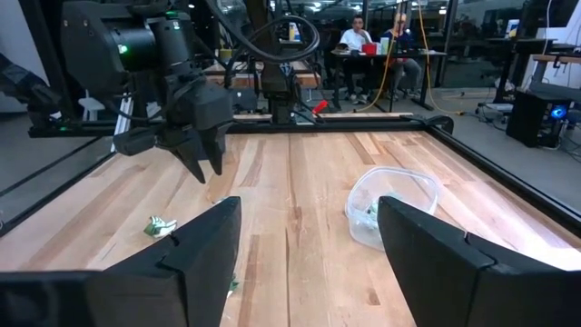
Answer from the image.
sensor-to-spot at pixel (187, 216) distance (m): 0.4
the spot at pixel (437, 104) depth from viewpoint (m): 4.0
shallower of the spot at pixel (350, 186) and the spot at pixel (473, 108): spot at pixel (350, 186)
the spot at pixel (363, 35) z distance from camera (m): 3.4
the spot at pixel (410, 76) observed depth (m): 3.8
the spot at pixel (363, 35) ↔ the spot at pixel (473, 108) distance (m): 1.8
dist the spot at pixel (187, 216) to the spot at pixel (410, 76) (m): 3.9
